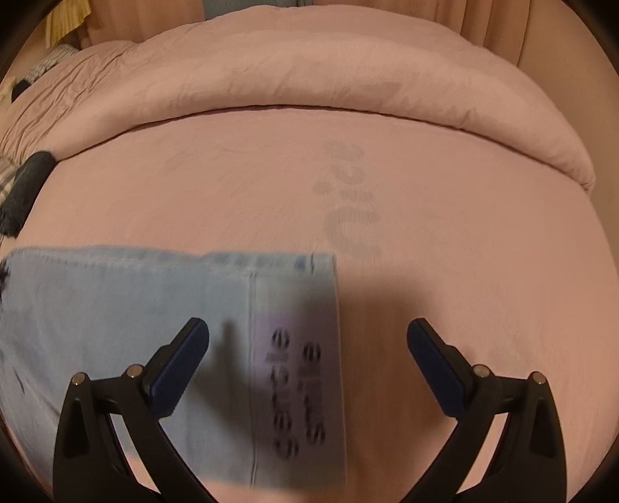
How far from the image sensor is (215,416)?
11.3cm

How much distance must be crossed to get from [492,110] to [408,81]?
125 mm

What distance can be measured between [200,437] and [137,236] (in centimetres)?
17.9

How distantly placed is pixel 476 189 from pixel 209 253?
0.848 ft

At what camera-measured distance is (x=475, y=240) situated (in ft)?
0.555

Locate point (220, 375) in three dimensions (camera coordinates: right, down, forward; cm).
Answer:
(-5.6, 7.5, 12.7)

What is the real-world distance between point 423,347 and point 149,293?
18.7 centimetres

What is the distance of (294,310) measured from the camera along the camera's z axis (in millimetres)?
148

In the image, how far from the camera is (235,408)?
11.7cm

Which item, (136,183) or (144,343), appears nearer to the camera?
(144,343)

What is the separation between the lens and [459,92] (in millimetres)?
204

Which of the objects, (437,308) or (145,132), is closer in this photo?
(437,308)

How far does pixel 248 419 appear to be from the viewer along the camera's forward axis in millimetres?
113

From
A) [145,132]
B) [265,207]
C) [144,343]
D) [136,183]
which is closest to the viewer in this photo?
[144,343]

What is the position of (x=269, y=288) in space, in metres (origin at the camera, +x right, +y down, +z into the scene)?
(-0.027, 0.023, 0.155)

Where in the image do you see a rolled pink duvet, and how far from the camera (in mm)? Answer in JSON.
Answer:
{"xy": [329, 77], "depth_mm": 224}

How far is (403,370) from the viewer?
12.7 cm

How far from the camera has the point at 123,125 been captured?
10.71 inches

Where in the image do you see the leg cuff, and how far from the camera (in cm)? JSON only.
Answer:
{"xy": [298, 368], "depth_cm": 13.0}
